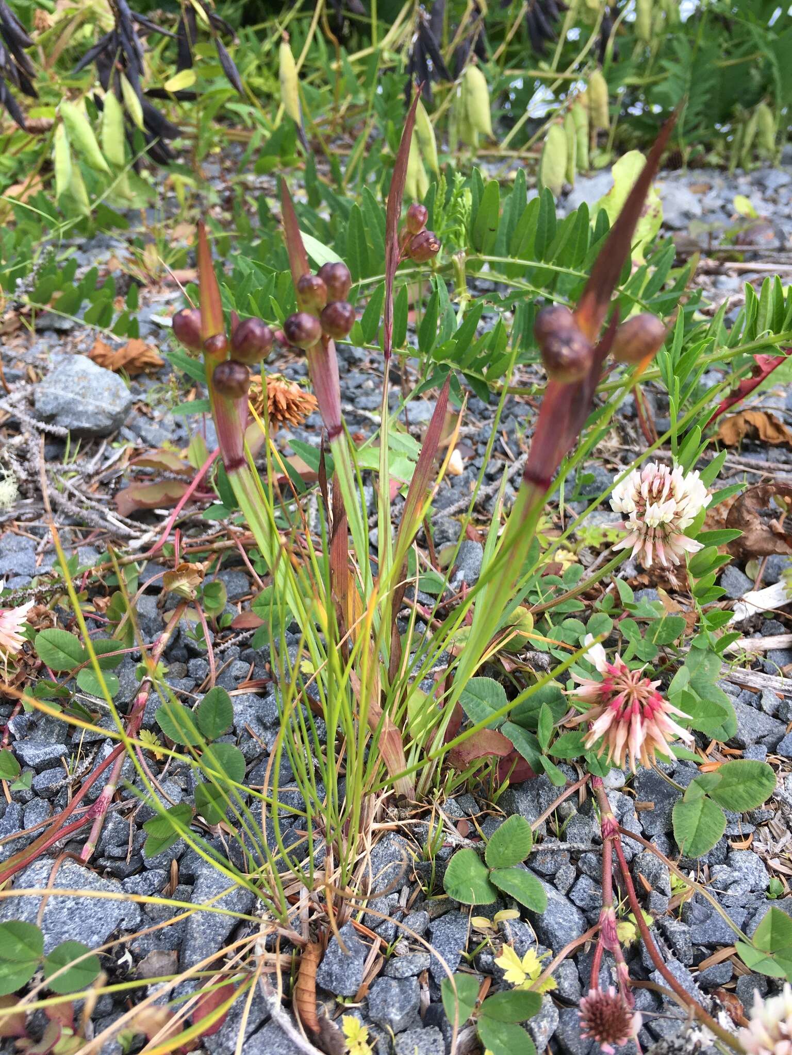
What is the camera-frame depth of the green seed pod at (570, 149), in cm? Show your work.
Edge pixels: (569, 111), (572, 186)
Physical size across the view ≈ 3.0 cm
Apparent size = √((572 − 569)² + (186 − 111)²) = 75 px
Focal length ≈ 850 px
Depth = focal length × physical size / apparent size = 850 × 3.0 / 75 = 34.0 cm
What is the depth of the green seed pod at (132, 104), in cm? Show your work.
Edge pixels: (121, 72), (142, 129)
Physical size across the view ≈ 2.3 cm
Apparent size = √((142 − 121)² + (129 − 72)²) = 61 px
Depth = focal length × physical size / apparent size = 850 × 2.3 / 61 = 32.0 cm
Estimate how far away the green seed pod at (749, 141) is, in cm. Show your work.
Edge pixels: (756, 108), (742, 167)
Physical size across the view ≈ 3.2 cm
Apparent size = √((756 − 742)² + (167 − 108)²) = 61 px
Depth = focal length × physical size / apparent size = 850 × 3.2 / 61 = 44.6 cm
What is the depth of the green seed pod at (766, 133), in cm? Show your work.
Edge pixels: (765, 103), (767, 157)
Physical size across the view ≈ 2.8 cm
Apparent size = √((767 − 765)² + (157 − 103)²) = 54 px
Depth = focal length × physical size / apparent size = 850 × 2.8 / 54 = 44.1 cm
